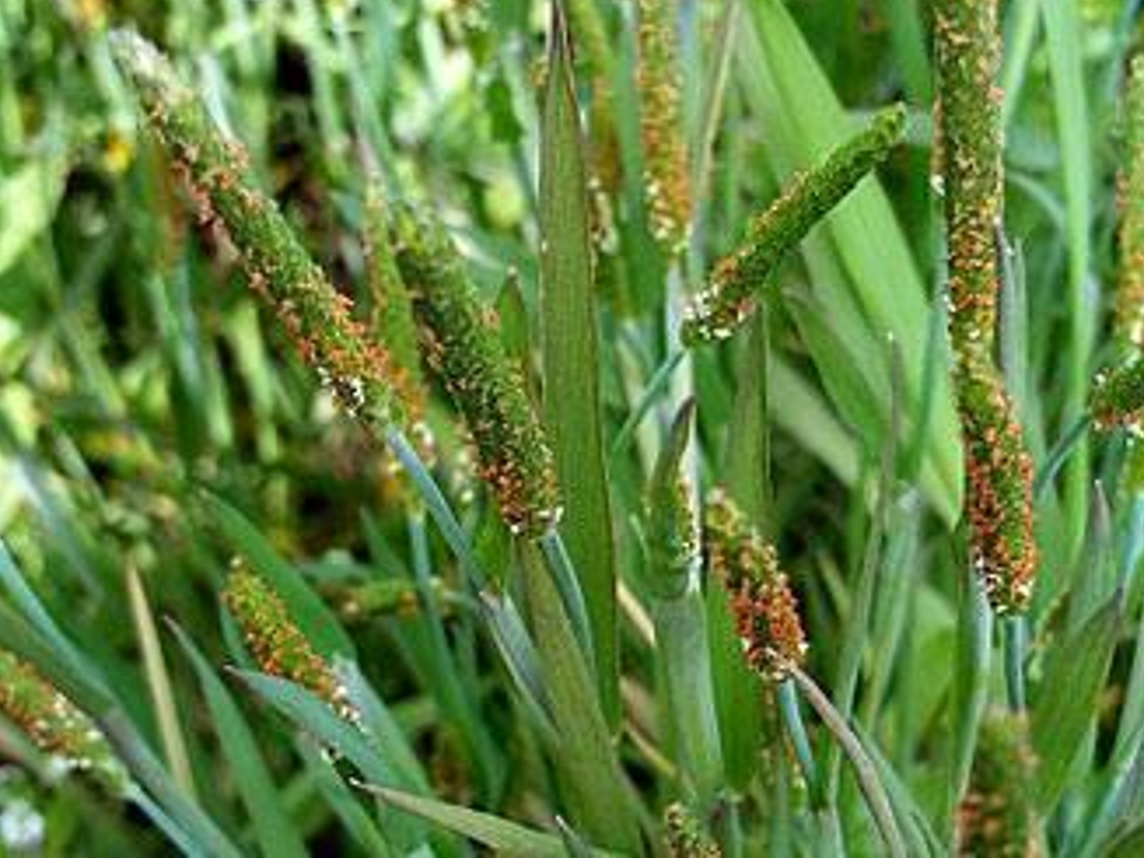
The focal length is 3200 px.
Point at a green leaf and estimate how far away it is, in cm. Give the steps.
Location: (575, 369)
Opposite edges: (554, 12), (610, 726)
Size in the image = sqrt((610 - 554)^2 + (726 - 12)^2) = 716 px
Actual size ≈ 5.9 cm
Distance = focal length * actual size / size in the image = 3200 * 5.9 / 716 = 26.4 cm
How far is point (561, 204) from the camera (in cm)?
25.9
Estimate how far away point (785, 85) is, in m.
0.317
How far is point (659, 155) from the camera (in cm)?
28.9
